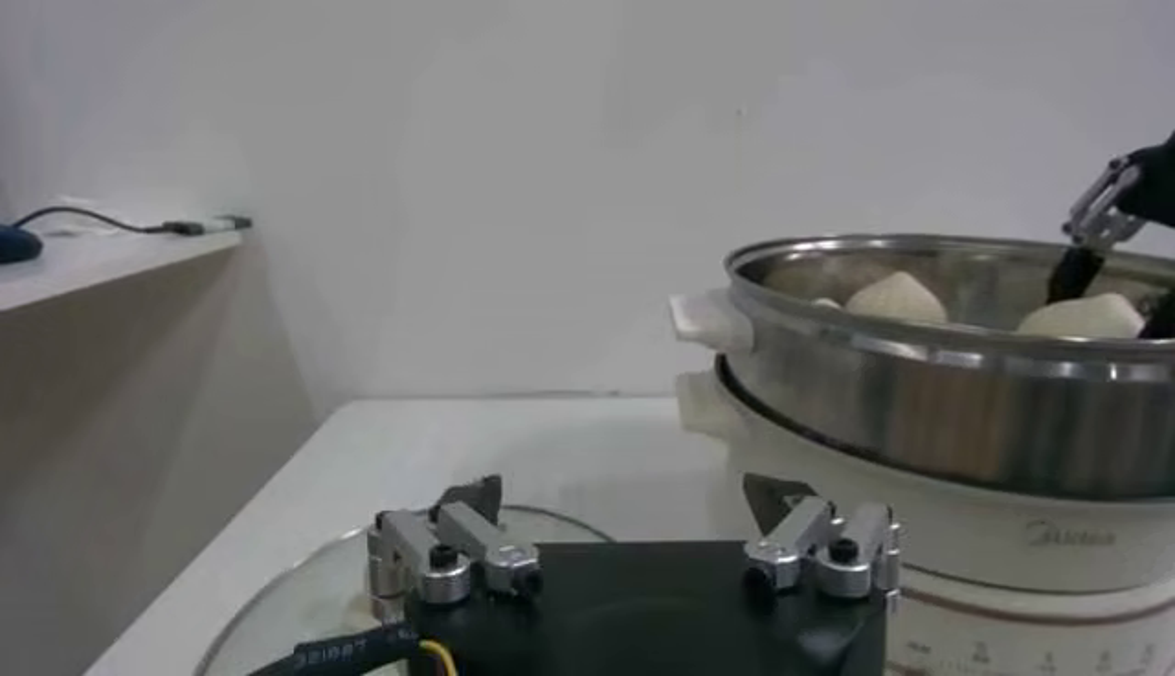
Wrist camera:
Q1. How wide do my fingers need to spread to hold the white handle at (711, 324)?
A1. About 0.043 m.

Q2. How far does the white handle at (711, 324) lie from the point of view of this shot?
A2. About 0.360 m.

